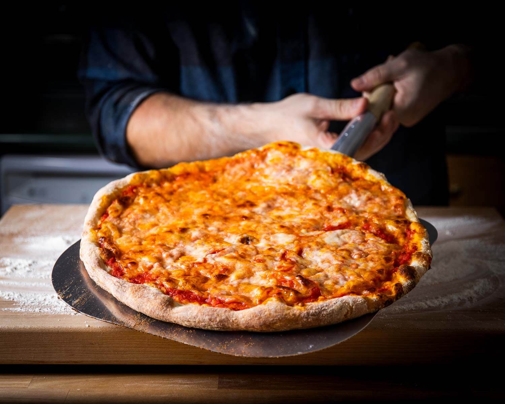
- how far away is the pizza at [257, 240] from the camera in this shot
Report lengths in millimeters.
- 755 mm
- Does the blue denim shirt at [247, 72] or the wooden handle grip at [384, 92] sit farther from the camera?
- The blue denim shirt
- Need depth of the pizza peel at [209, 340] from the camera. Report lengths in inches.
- 26.0 in
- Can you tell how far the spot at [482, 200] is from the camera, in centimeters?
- 139.7 cm
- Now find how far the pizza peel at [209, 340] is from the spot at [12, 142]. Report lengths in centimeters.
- 86.6 cm
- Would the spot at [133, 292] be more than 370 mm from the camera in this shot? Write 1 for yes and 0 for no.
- 1
